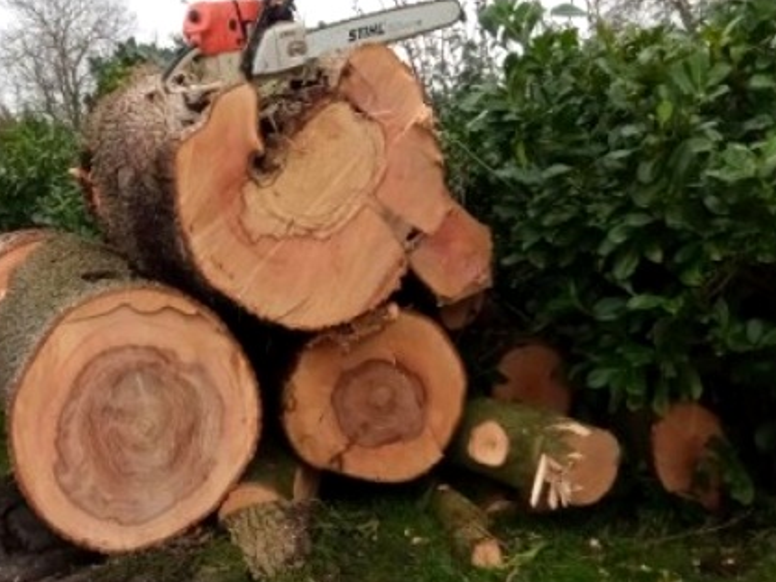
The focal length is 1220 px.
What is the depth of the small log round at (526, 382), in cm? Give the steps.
Edge pixels: (491, 392), (570, 392)
Physical size ≈ 26.7 cm
Size in the image = 570 − 491 = 79 px
Depth = focal length × physical size / size in the image = 1220 × 26.7 / 79 = 412.3 cm
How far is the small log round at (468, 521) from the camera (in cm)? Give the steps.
Edge pixels: (443, 483), (493, 569)
Physical size ≈ 30.0 cm
Size in the image = √((493 − 443)² + (569 − 483)²) = 99 px
Depth = focal length × physical size / size in the image = 1220 × 30.0 / 99 = 369.7 cm
